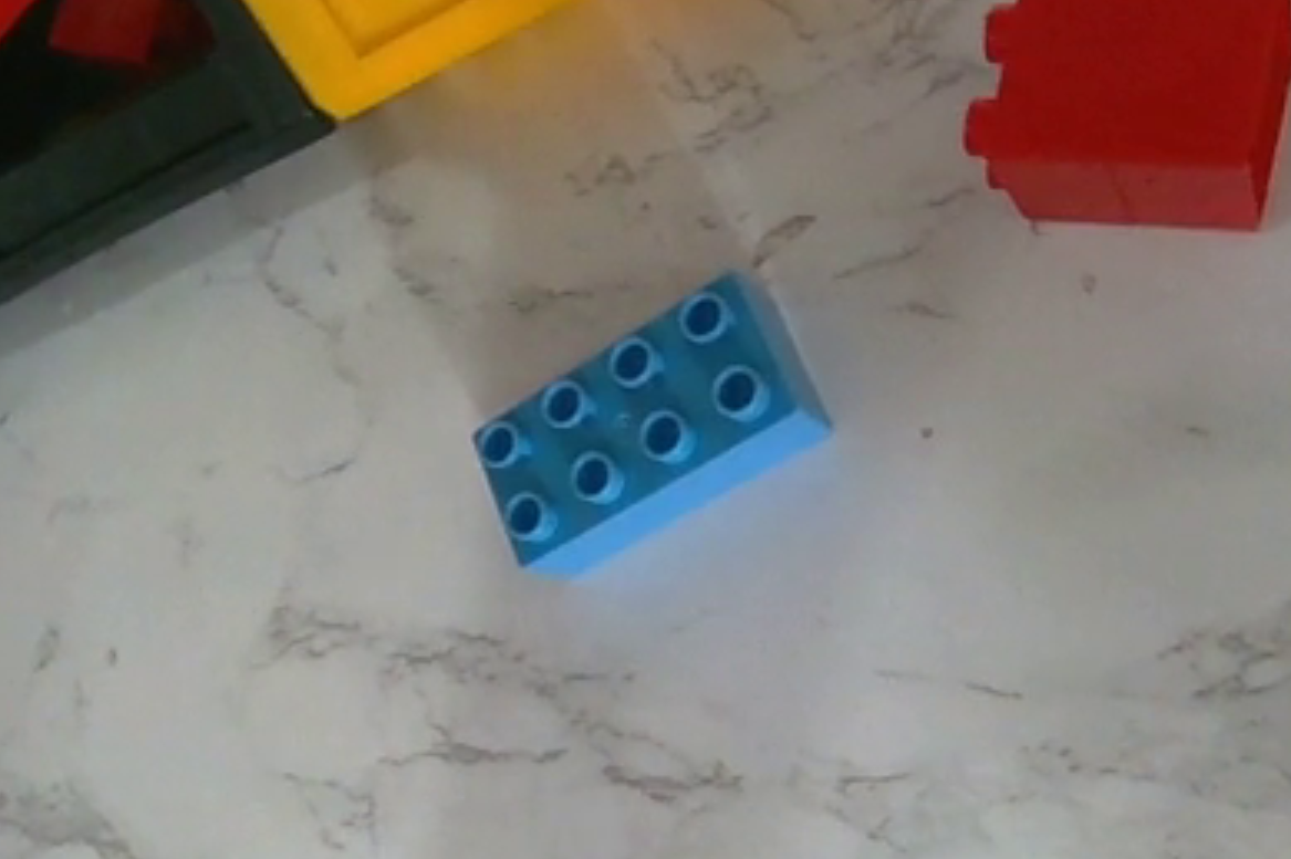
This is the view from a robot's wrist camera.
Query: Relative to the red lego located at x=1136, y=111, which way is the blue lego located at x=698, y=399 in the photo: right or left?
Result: Left
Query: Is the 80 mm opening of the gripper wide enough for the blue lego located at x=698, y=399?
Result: Yes
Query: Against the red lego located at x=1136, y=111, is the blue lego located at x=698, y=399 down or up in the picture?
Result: Down
